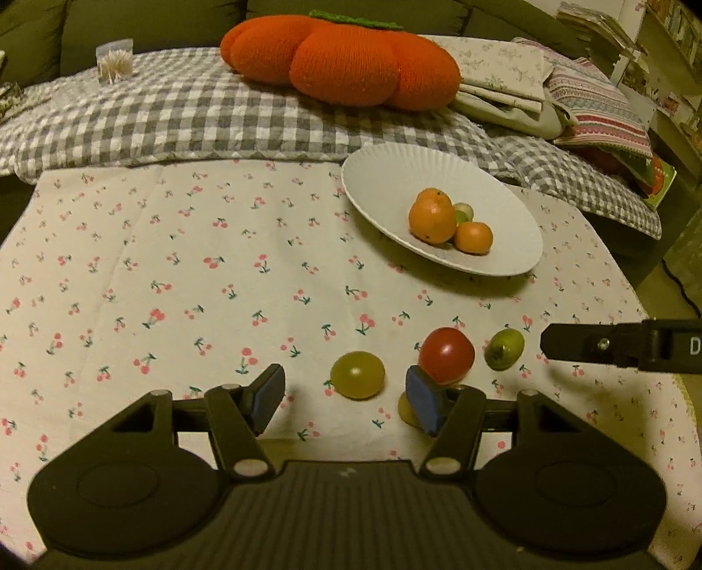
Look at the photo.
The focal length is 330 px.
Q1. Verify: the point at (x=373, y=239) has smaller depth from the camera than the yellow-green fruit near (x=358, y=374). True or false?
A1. False

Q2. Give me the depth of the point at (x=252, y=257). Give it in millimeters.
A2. 250

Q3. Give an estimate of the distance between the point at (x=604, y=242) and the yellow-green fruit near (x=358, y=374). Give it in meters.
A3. 0.711

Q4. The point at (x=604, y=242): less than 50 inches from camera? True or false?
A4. True

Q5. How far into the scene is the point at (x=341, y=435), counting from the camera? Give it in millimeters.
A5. 178

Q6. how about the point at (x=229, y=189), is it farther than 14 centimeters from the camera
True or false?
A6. True

